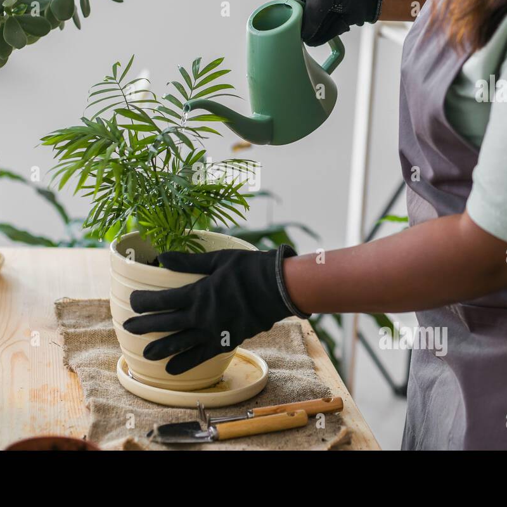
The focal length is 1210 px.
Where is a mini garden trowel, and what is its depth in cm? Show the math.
Location: (225, 429)
Endpoints: (148, 437), (308, 419)
Size in the image = sqrt((308 - 148)^2 + (437 - 419)^2) = 161 px
True size ≈ 16.8 cm
Distance from the camera = focal length * true size / size in the image = 1210 * 16.8 / 161 = 126.3 cm
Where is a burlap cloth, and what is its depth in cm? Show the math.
Location: (144, 414)
Endpoints: (64, 363), (339, 417)
Size in the image = sqrt((339 - 64)^2 + (417 - 363)^2) = 280 px
True size ≈ 31.9 cm
Distance from the camera = focal length * true size / size in the image = 1210 * 31.9 / 280 = 137.9 cm
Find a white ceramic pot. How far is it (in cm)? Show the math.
Location: (159, 279)
Endpoints: (135, 232), (172, 388)
Size in the image = sqrt((172 - 135)^2 + (388 - 232)^2) = 160 px
True size ≈ 17.6 cm
Distance from the camera = focal length * true size / size in the image = 1210 * 17.6 / 160 = 133.1 cm
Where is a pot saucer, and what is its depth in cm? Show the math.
Location: (213, 397)
Endpoints: (129, 391), (267, 378)
Size in the image = sqrt((267 - 129)^2 + (391 - 378)^2) = 139 px
True size ≈ 15.5 cm
Distance from the camera = focal length * true size / size in the image = 1210 * 15.5 / 139 = 134.9 cm
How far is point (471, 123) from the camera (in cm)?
118.1
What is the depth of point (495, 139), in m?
1.09
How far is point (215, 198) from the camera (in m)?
1.36
